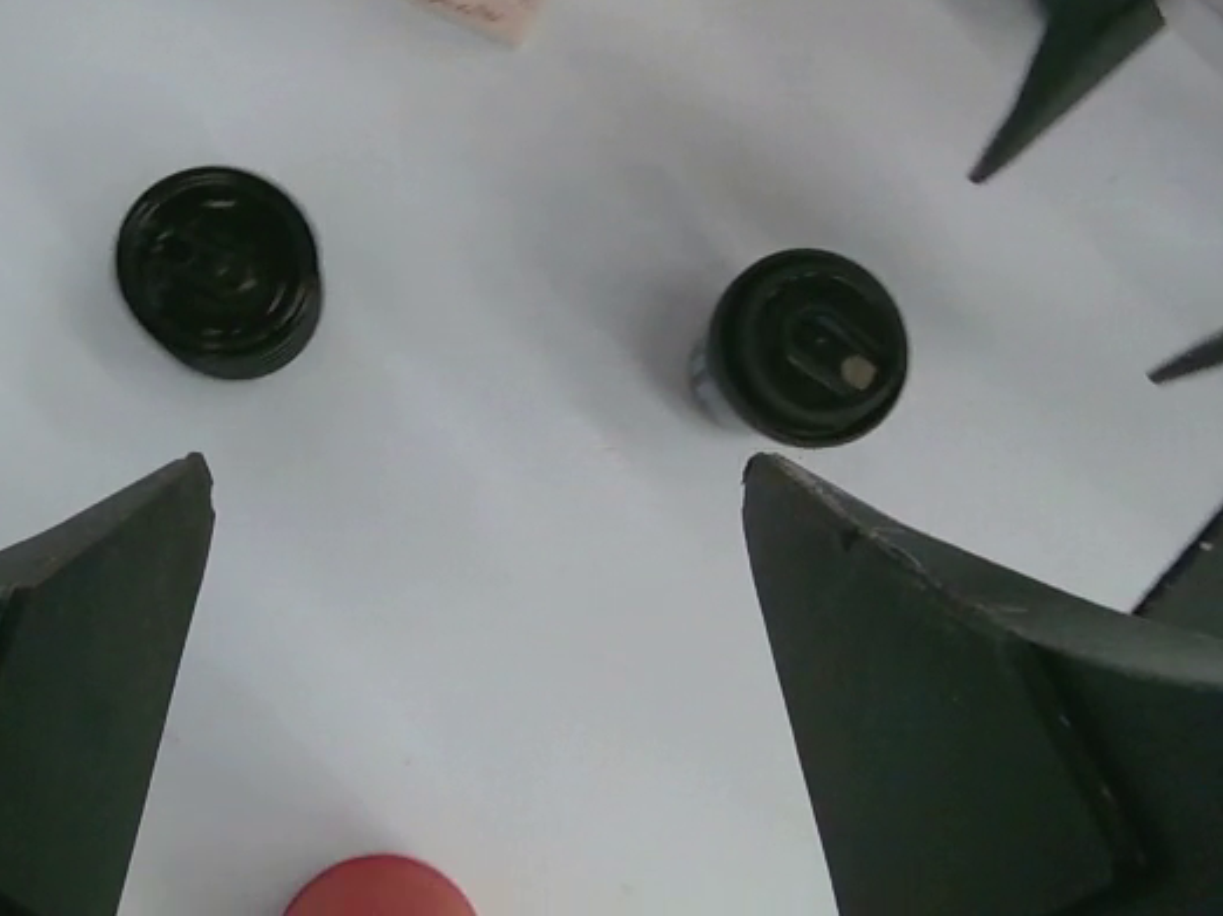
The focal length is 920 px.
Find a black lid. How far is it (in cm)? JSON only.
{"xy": [219, 258], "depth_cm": 41.5}
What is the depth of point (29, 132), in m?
0.495
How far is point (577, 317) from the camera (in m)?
0.497
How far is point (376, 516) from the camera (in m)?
0.471
